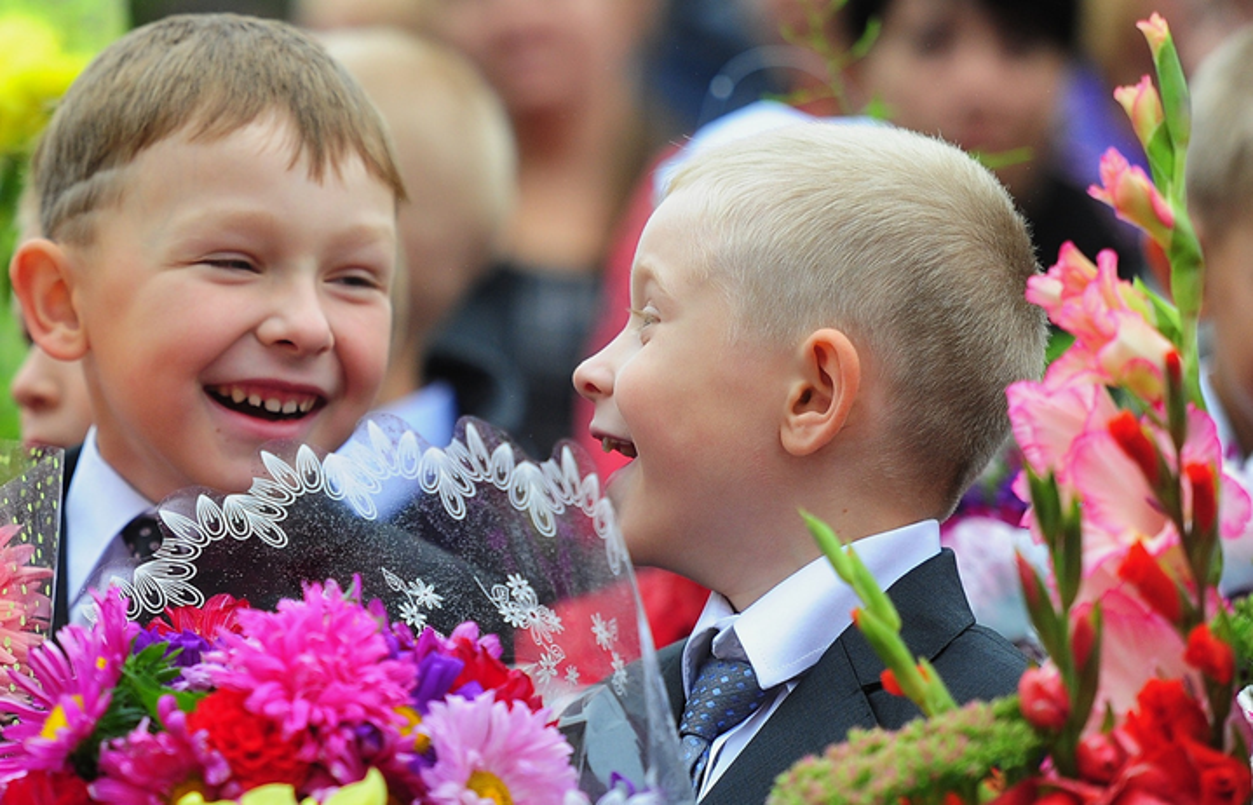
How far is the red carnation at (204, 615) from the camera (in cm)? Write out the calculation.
Edges: (146, 629), (249, 602)
Real size ≈ 4.0 cm
Size in the image = √((249 − 146)² + (629 − 602)²) = 106 px
Focal length ≈ 7750 px
Distance = focal length × real size / size in the image = 7750 × 4.0 / 106 = 292.5 cm
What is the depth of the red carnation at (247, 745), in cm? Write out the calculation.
Edges: (211, 692), (296, 786)
Real size ≈ 4.6 cm
Size in the image = √((296 − 211)² + (786 − 692)²) = 127 px
Distance = focal length × real size / size in the image = 7750 × 4.6 / 127 = 280.7 cm
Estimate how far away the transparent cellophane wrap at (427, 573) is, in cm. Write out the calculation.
Edges: (118, 580), (694, 804)
Real size ≈ 23.4 cm
Size in the image = √((694 − 118)² + (804 − 580)²) = 618 px
Distance = focal length × real size / size in the image = 7750 × 23.4 / 618 = 293.4 cm
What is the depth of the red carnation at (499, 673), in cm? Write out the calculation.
Edges: (452, 684), (542, 707)
Real size ≈ 3.5 cm
Size in the image = √((542 − 452)² + (707 − 684)²) = 93 px
Distance = focal length × real size / size in the image = 7750 × 3.5 / 93 = 291.7 cm
